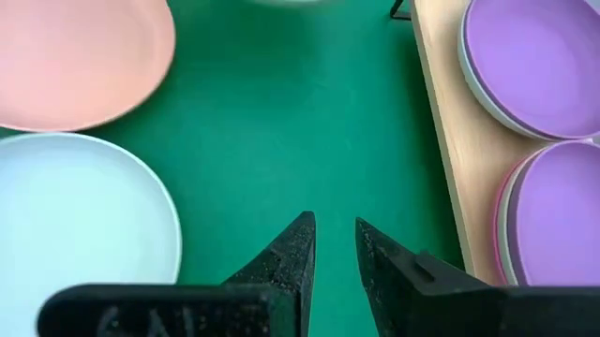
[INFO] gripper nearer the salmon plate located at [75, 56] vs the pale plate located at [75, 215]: the pale plate
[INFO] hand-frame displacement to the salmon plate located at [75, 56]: left 21.9 cm, up 5.5 cm, forward 20.1 cm
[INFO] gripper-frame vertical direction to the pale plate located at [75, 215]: down
